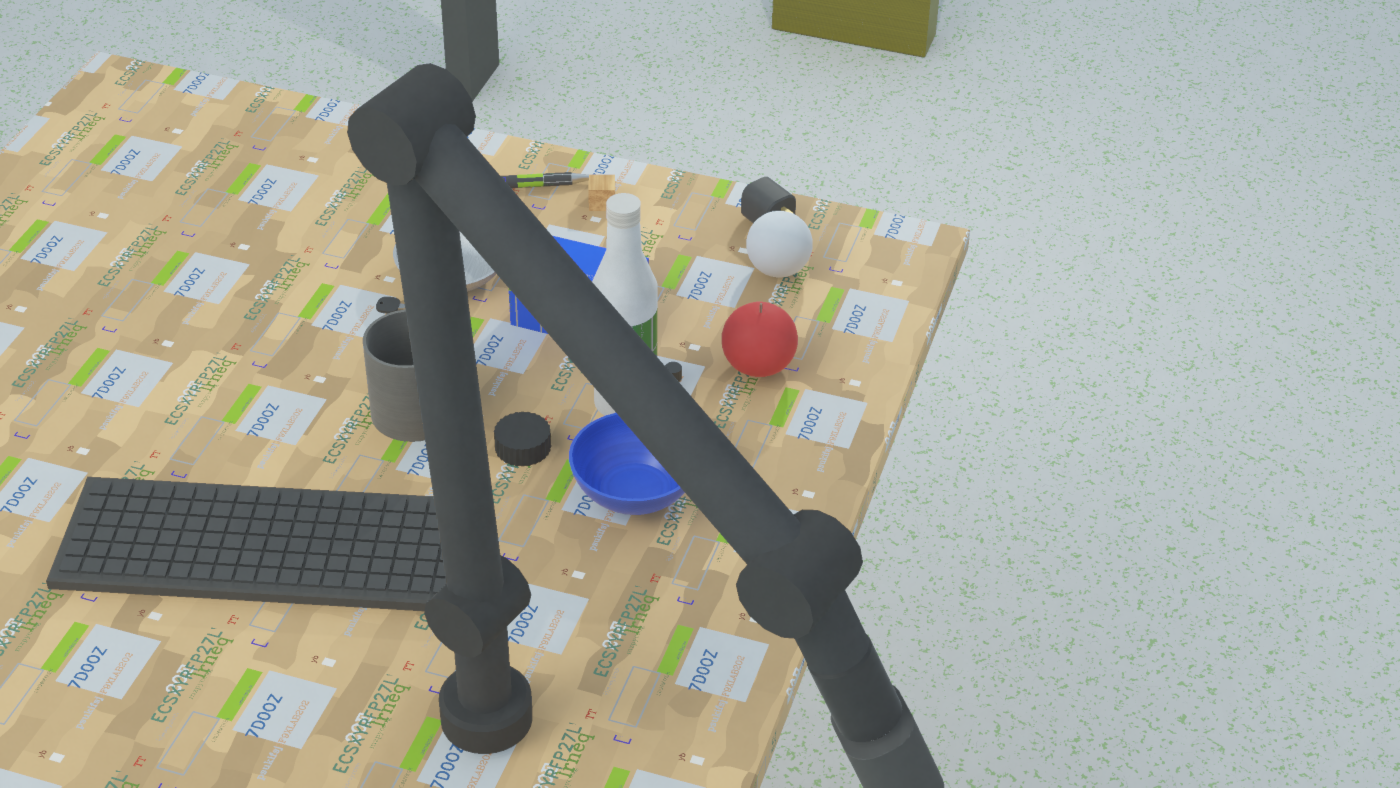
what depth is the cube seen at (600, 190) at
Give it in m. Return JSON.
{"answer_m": 2.31}
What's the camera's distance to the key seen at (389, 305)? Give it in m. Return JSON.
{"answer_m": 2.20}
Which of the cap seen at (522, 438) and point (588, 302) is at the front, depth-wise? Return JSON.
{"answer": "point (588, 302)"}
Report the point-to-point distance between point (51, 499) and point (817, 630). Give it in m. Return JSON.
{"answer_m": 0.88}
